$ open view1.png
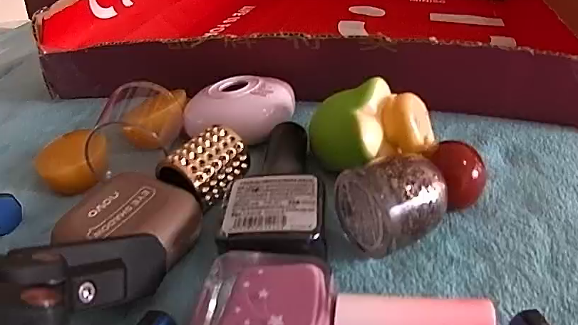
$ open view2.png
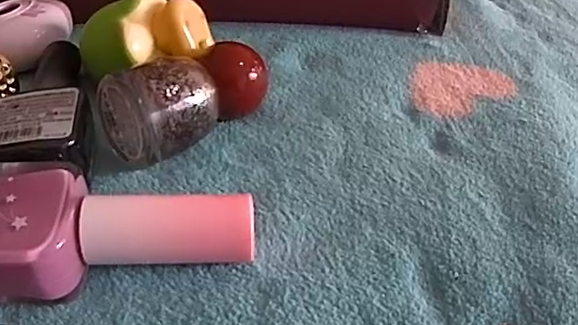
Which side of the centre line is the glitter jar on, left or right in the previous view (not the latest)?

right

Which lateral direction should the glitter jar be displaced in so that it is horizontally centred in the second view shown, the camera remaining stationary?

right

